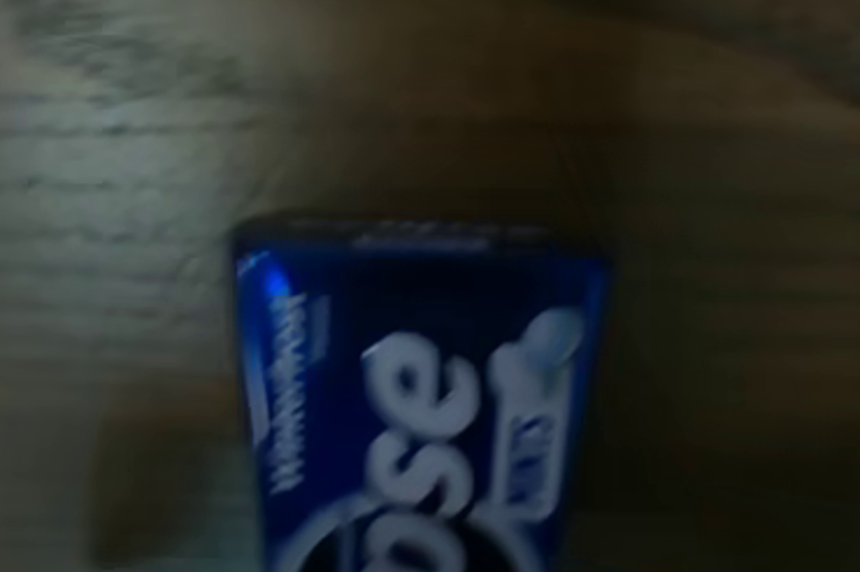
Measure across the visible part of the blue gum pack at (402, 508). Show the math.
Actual span ≈ 3.1 cm
Endpoints: (261, 508), (563, 508)
Apparent span = 563 - 261 = 302 px
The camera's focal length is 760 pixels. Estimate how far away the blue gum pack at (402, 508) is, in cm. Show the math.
Depth = focal length * actual span / apparent span = 760 * 3.1 / 302 = 7.8 cm
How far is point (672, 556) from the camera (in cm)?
10.8
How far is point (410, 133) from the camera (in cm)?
9.0
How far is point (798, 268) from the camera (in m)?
0.094
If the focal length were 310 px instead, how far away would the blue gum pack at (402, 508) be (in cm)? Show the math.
Depth = focal length * actual span / apparent span = 310 * 3.1 / 302 = 3.2 cm
